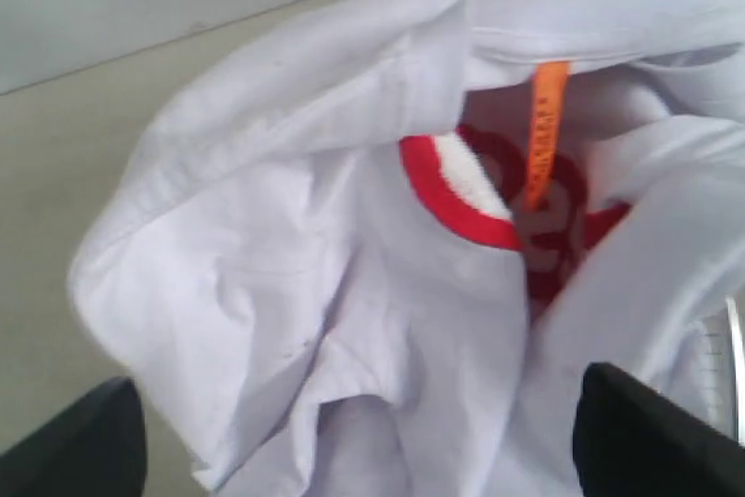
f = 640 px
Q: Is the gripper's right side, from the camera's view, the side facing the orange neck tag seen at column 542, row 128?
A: Yes
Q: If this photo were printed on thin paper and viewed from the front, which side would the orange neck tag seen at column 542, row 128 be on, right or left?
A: Right
